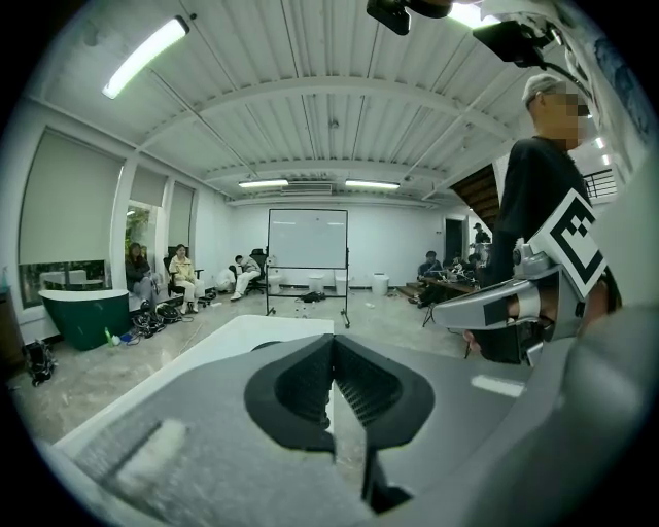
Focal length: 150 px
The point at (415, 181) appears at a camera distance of 316.7 cm.
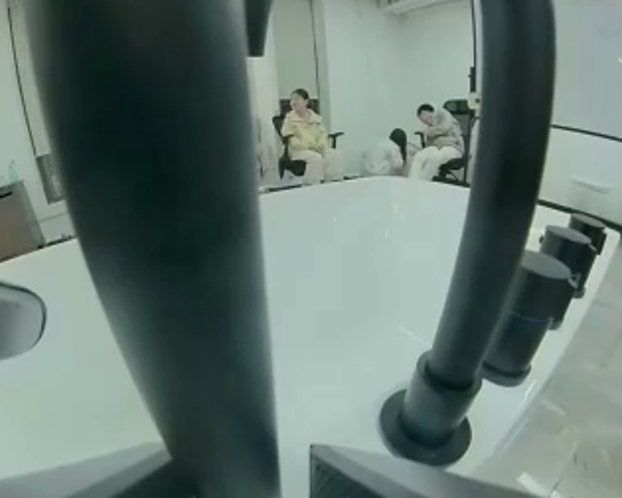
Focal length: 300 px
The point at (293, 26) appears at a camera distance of 330.2 cm.
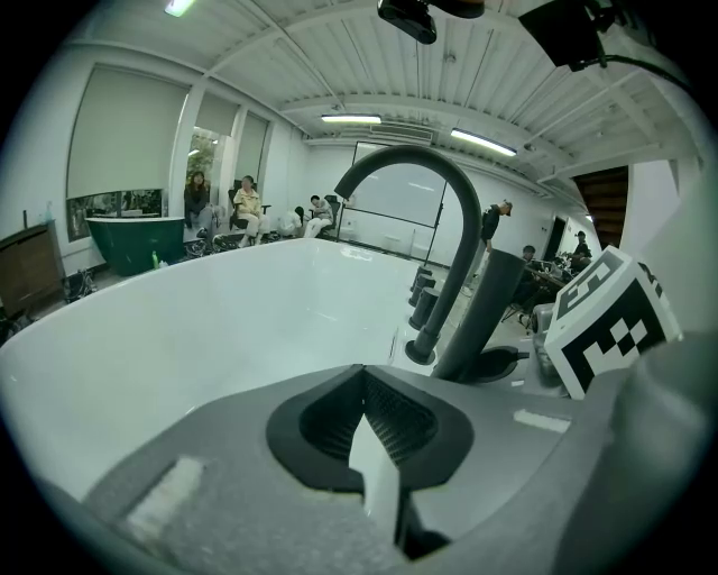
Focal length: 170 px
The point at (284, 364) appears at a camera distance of 67.8 cm.
